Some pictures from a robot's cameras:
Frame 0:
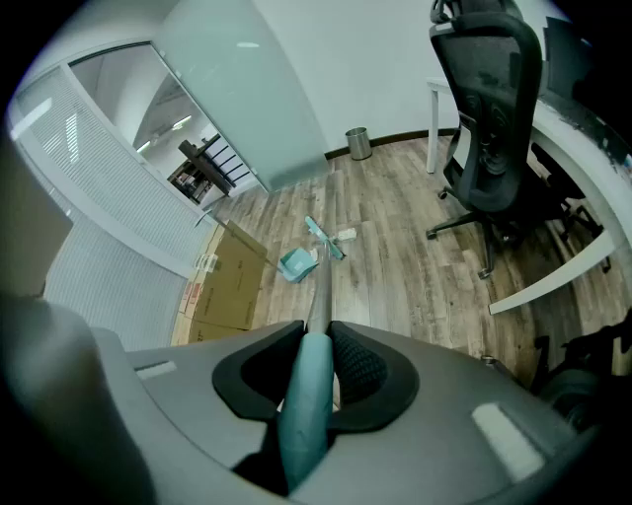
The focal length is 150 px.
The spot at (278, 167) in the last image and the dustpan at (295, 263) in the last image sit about 118.6cm from each other.
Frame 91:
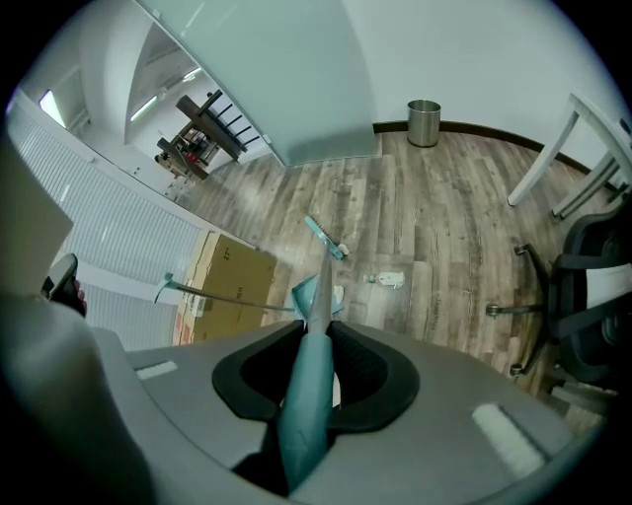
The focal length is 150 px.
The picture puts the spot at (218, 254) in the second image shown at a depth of 61.9cm.
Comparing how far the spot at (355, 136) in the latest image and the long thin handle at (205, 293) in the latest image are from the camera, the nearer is the long thin handle at (205, 293) in the latest image.
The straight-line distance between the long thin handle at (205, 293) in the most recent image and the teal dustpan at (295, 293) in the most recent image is 52.1cm.
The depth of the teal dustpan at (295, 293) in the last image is 82.3cm.
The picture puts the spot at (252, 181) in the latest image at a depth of 156.0cm.
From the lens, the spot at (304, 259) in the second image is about 92.6cm away.
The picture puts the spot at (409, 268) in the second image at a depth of 67.2cm.
